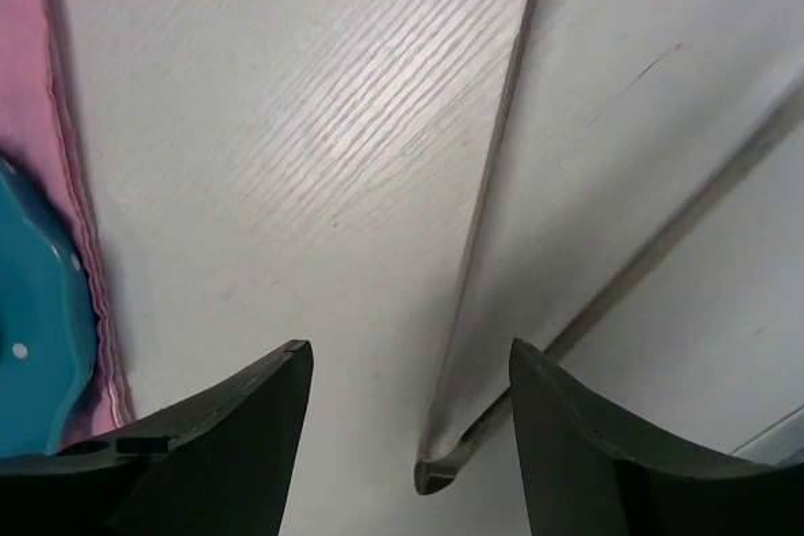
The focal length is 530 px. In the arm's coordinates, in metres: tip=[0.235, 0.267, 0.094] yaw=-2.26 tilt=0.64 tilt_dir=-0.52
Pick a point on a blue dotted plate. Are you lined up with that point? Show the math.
Blue dotted plate: at (46, 313)
Going straight down, the gripper lands at: (443, 286)
Error right in the image ≈ -0.183 m
Error up in the image ≈ -0.016 m
Image right, in the arm's axes = (cos(yaw), sin(yaw)) = (cos(-2.26), sin(-2.26)) = (-0.636, -0.772)
Image up, in the arm's axes = (-sin(yaw), cos(yaw)) = (0.772, -0.636)
Move = error right × image right + error up × image up = -0.183 × (-0.636, -0.772) + (-0.016) × (0.772, -0.636) = (0.104, 0.151) m
Goal = tip + move = (0.235, 0.267) + (0.104, 0.151) = (0.339, 0.418) m
Length of the move = √(0.104² + 0.151²) = 0.183 m
Lined up (within 0.02 m)? 0.183 ≥ 0.02, so no
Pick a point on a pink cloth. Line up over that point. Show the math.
Pink cloth: at (37, 137)
Going straight down, the gripper lands at: (443, 286)
Error right in the image ≈ -0.176 m
Error up in the image ≈ 0.062 m
Image right, in the arm's axes = (cos(yaw), sin(yaw)) = (cos(-2.26), sin(-2.26)) = (-0.636, -0.772)
Image up, in the arm's axes = (-sin(yaw), cos(yaw)) = (0.772, -0.636)
Move = error right × image right + error up × image up = -0.176 × (-0.636, -0.772) + 0.062 × (0.772, -0.636) = (0.160, 0.096) m
Goal = tip + move = (0.235, 0.267) + (0.160, 0.096) = (0.395, 0.363) m
Length of the move = √(0.160² + 0.096²) = 0.187 m
Lined up to begin with (within 0.02 m)? 0.187 ≥ 0.02, so no
